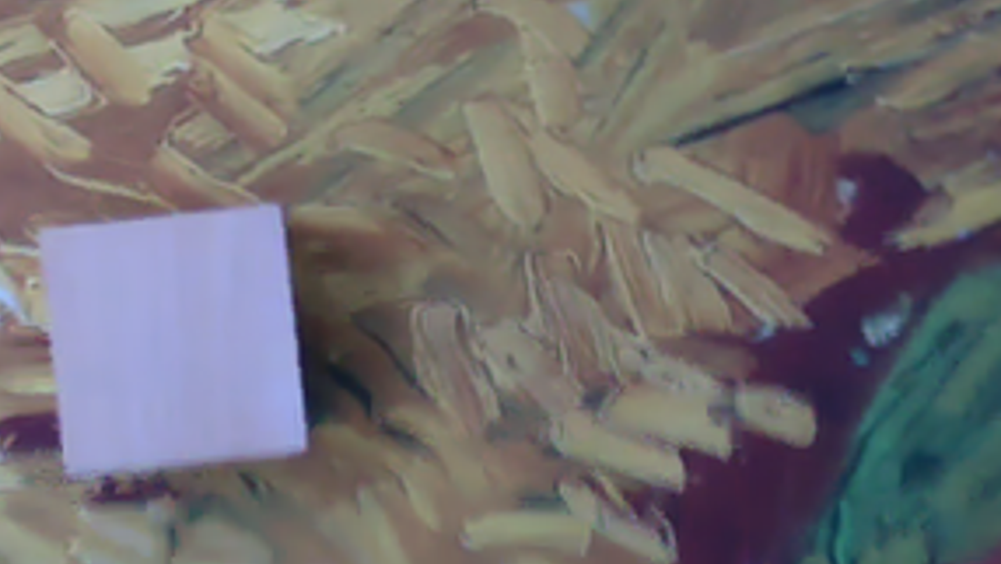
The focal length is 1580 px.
Distance of the cube near x=169, y=285 from the lens?
39.8 cm
What's the minimum gripper opening that fits around the cube near x=169, y=285?
6.0 cm
